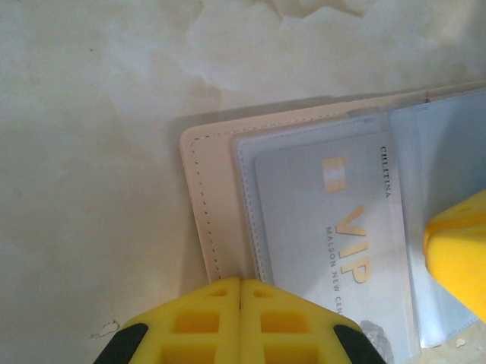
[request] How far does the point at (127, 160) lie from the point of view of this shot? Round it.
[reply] Estimated at 8 cm.
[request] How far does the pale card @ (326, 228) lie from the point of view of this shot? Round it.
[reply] Estimated at 10 cm.
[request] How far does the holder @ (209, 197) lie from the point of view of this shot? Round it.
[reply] Estimated at 9 cm.
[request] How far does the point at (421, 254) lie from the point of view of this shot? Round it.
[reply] Estimated at 12 cm.
